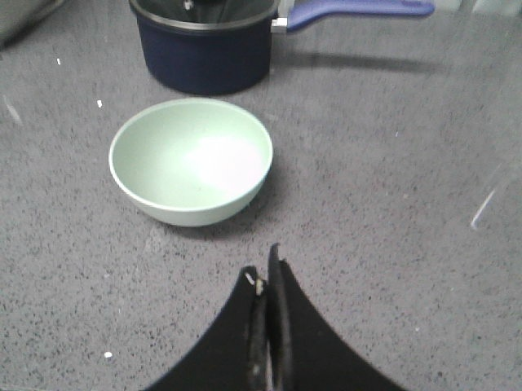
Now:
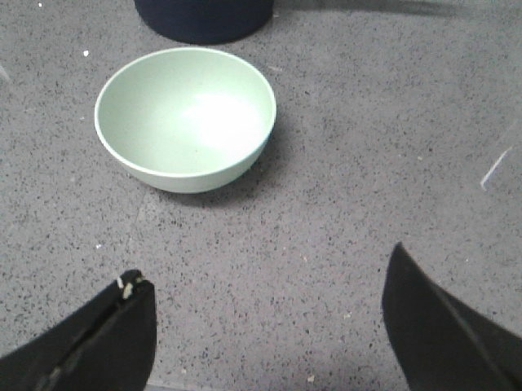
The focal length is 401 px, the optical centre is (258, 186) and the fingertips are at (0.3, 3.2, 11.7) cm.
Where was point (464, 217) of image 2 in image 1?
[448, 249]
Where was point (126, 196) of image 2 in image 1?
[133, 230]
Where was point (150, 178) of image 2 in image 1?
[157, 212]
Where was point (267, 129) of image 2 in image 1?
[265, 169]
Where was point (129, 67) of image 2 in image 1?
[141, 115]
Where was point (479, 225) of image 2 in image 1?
[462, 256]
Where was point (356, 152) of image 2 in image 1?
[346, 190]
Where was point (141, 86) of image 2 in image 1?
[151, 132]
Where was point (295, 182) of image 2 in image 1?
[291, 217]
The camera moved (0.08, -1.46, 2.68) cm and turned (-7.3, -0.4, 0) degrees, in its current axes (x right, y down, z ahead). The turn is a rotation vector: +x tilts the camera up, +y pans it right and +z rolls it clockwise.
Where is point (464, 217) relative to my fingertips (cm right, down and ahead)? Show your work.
Match in image 1: (448, 249)
Lens distortion: small
Without the rotation = (448, 249) rotated by (7.3, 0.4, 0) degrees = (449, 198)
Disparity in y = 198 - 217 = -19 px
Pixels from centre = 198 - 186 = 12 px
Depth = (focal length * move down - pixels from centre * move ahead) / disparity = (401 * (-1.46) - 12 * 2.68) / (-19) = (-585.46 - 32.16) / (-19) = -617.62 / (-19) = 32.5 cm
Right of the camera ~ 16.5 cm
Down from the camera ~ 2.5 cm
Offset = (right, down, depth) - fingertips = (16.5, 2.5, 32.5) - (0.3, 3.2, 11.7) = (16.2, -0.7, 20.8) cm
Would closing now pinch that exact spot? no
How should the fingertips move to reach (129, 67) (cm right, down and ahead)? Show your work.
Match in image 1: (141, 115)
Lens distortion: small
Without the rotation = (141, 115) rotated by (7.3, 0.4, 0) degrees = (140, 61)
Disparity in x = 140 - 129 = 11 px
Pixels from centre = 140 - 258 = -118 px
Depth = (focal length * move right - pixels from centre * move ahead) / disparity = (401 * 0.08 - (-118) * 2.68) / 11 = (32.08 - (-316.24)) / 11 = 348.32 / 11 = 31.7 cm
Right of the camera = (x - centre x) * depth / focal length = (129 - 258) * 31.7 / 401 = -10.2 cm
Down from the camera = (y - centre y) * depth / focal length = (67 - 186) * 31.7 / 401 = -9.4 cm
Offset = (right, down, depth) - fingertips = (-10.2, -9.4, 31.7) - (0.3, 3.2, 11.7) = (-10.5, -12.6, 20.0) cm
Would closing now pinch that exact spot? no
